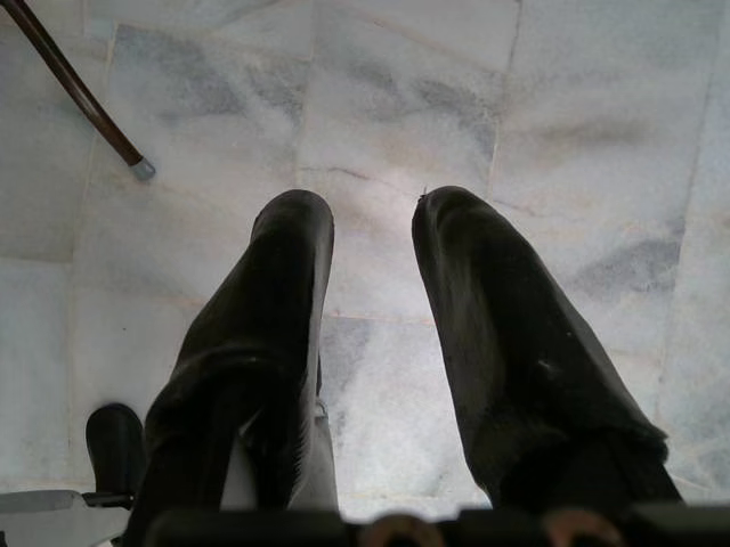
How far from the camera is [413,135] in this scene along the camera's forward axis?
0.687 meters

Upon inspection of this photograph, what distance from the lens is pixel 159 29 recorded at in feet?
2.116

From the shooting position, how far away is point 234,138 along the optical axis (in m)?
0.649

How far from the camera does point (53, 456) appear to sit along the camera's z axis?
0.626 metres

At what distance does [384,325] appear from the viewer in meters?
0.678

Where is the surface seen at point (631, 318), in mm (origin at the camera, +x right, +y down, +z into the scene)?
(424, 84, 732)

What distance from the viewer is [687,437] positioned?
739mm

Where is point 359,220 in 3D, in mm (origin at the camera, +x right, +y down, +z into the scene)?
(-7, -66, 679)

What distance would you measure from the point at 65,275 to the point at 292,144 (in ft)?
1.171

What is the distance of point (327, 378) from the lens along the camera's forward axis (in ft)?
2.203

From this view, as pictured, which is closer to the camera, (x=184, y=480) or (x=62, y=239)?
(x=184, y=480)

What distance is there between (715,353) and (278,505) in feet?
2.887

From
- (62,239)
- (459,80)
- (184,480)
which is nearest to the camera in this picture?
(184,480)

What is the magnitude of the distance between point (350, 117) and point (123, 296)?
0.406 m

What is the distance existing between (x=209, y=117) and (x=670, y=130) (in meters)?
0.706

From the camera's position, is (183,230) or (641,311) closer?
(183,230)

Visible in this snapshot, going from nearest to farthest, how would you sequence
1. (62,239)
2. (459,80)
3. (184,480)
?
1. (184,480)
2. (62,239)
3. (459,80)

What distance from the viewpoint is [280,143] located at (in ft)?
2.160

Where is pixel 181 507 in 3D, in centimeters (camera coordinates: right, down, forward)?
(-2.5, 3.4, 6.4)

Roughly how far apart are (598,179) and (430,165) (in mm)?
269

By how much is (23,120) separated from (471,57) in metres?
0.627

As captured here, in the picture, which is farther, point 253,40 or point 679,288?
point 679,288

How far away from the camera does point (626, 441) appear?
3.05 inches
